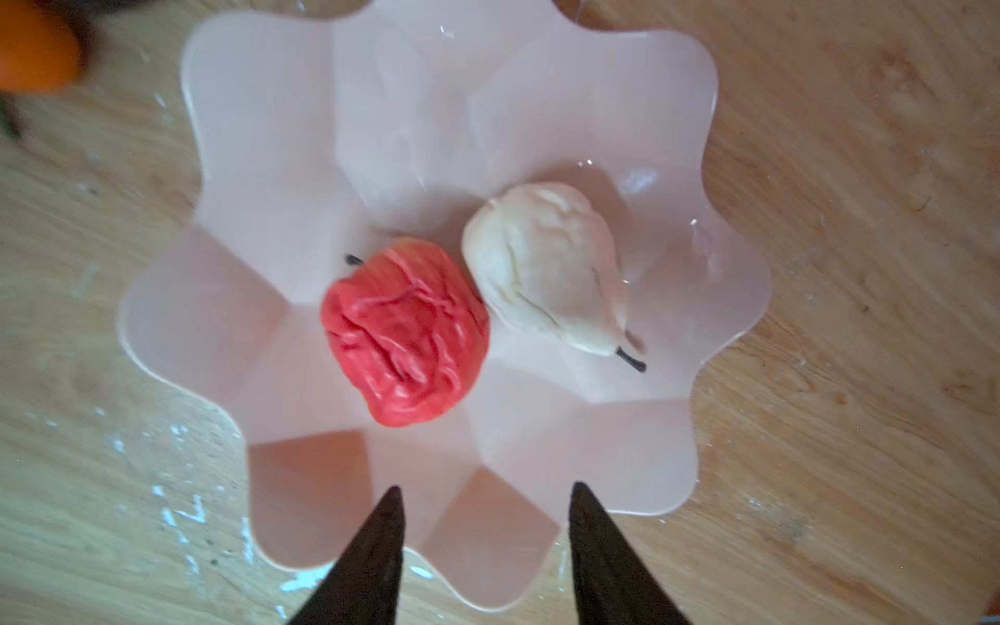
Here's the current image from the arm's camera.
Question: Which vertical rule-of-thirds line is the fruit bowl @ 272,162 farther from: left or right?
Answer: right

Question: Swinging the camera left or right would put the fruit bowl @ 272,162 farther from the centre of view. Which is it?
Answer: right

